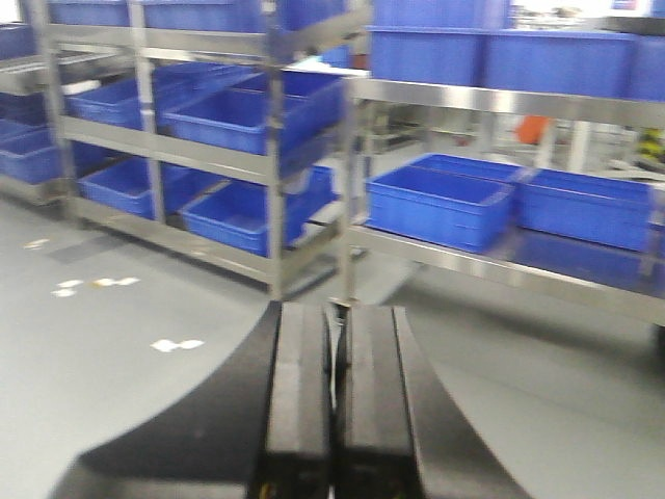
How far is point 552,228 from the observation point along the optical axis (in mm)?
1727

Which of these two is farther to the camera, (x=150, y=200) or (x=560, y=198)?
(x=150, y=200)

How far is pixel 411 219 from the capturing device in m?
1.649

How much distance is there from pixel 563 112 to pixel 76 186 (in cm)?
216.1

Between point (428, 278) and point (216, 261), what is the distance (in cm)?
89.9

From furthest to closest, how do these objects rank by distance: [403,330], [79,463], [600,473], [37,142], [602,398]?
[37,142] > [602,398] > [600,473] > [403,330] > [79,463]

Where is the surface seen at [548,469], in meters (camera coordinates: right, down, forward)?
(0.548, 0.589, 1.265)

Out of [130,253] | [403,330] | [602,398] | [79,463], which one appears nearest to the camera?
[79,463]

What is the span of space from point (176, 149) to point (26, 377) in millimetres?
934

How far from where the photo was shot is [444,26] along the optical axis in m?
1.434

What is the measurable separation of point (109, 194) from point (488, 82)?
172.0 cm

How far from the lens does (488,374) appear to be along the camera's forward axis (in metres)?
1.608

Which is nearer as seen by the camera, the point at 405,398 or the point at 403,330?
the point at 405,398

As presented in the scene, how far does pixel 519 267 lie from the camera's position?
146.3 cm

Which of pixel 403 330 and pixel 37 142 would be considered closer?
pixel 403 330

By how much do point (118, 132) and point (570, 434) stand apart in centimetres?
196.0

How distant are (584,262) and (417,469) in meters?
1.628

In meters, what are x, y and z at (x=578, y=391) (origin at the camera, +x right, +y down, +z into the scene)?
(0.758, 0.488, 1.545)

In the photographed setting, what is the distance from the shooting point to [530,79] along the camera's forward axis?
1.386 meters

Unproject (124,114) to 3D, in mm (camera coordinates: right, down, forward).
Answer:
(-838, -474, 2185)

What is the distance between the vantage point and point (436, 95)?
1.446m

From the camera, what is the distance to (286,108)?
196.4 centimetres

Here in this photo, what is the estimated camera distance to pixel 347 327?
11.5 centimetres
